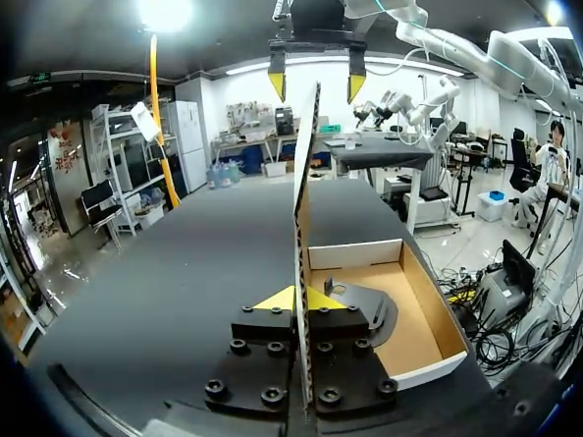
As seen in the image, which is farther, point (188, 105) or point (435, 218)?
point (188, 105)

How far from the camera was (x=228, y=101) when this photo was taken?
14.374ft

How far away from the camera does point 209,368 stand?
0.532 ft

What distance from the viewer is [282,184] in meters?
0.737

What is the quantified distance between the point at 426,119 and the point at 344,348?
83.74 inches

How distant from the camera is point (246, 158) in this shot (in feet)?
14.533

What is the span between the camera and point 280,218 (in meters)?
0.471

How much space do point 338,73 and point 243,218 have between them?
4857mm

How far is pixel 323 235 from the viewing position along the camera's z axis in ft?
1.253

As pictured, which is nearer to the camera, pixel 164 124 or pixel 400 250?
pixel 400 250

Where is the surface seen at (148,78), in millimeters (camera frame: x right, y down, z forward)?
(-3123, -2959, 2869)

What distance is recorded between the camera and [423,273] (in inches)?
7.97

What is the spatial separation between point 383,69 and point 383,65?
0.368 feet

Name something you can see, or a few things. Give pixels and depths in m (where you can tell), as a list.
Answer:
- tray (427, 326): 0.167 m
- lid (304, 199)

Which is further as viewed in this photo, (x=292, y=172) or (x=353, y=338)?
(x=292, y=172)

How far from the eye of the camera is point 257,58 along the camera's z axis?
3.657 meters

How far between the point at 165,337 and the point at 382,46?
17.945 ft

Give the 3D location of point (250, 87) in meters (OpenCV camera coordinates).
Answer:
(-1.012, -3.115, 4.199)
